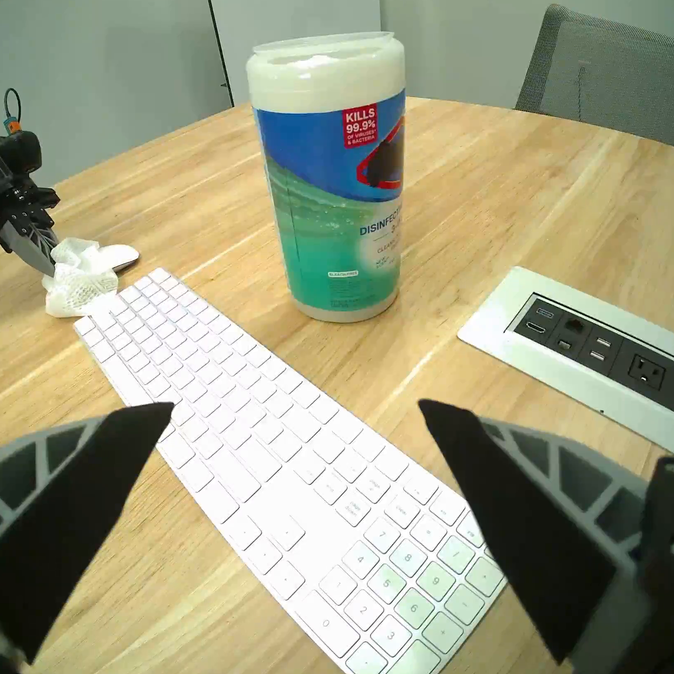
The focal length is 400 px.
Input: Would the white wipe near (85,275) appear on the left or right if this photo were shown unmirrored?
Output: left
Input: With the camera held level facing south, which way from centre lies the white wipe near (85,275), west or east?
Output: east
